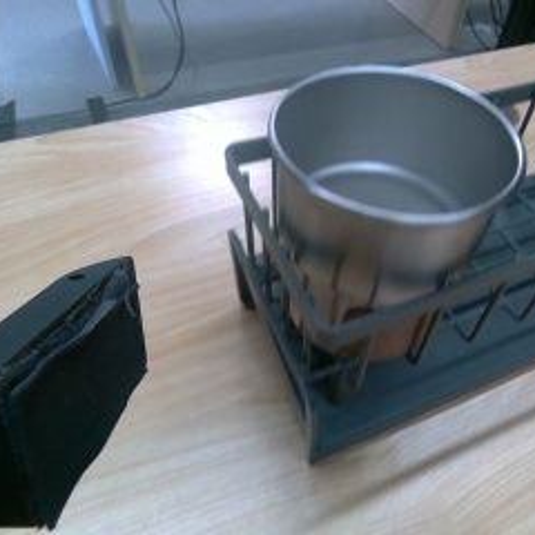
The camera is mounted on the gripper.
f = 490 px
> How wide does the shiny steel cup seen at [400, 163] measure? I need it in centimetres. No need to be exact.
8
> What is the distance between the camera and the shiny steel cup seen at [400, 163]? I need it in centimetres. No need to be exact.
19
